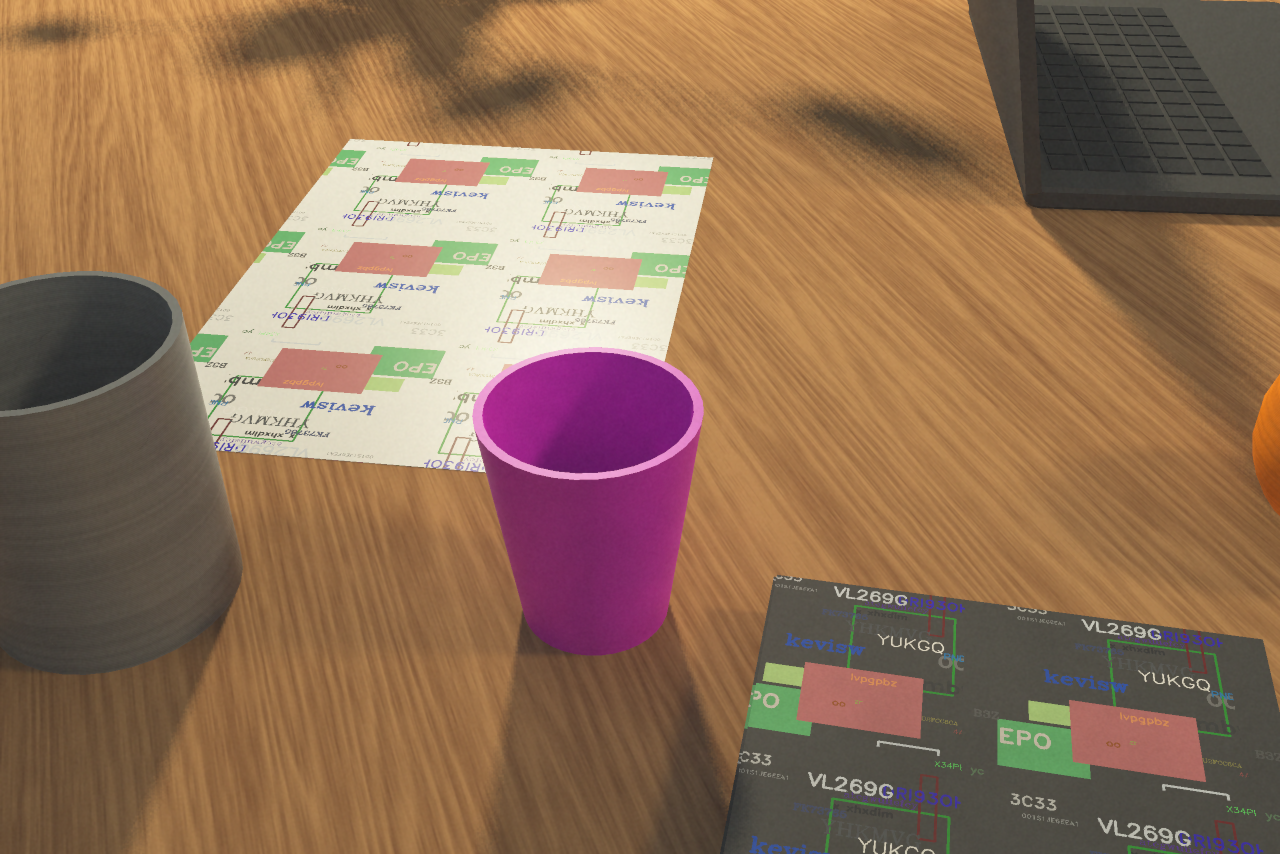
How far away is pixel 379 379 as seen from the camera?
22.29 inches

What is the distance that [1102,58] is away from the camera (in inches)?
32.65

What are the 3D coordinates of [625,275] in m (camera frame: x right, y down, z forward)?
(-0.007, -0.072, 0.637)

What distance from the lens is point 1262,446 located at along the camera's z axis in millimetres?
460

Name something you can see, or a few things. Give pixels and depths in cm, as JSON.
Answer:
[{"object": "cup", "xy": [591, 523], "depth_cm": 39.1}]

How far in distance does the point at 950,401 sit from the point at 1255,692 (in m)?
0.186

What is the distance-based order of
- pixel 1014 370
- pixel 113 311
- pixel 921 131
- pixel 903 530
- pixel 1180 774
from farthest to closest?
pixel 921 131
pixel 1014 370
pixel 903 530
pixel 113 311
pixel 1180 774

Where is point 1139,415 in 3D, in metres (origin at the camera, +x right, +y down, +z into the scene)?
(0.202, -0.005, 0.539)

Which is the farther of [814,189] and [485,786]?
[814,189]

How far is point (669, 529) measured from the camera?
0.410m

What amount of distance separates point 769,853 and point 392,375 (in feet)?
0.956

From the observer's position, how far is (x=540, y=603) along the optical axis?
0.424m

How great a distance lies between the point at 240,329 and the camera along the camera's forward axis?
0.600 meters

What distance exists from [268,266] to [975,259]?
342 millimetres

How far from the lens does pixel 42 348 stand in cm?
44.6

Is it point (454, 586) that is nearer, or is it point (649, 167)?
point (454, 586)

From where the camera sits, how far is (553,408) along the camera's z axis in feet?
1.440

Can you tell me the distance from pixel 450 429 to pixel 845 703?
0.214 metres
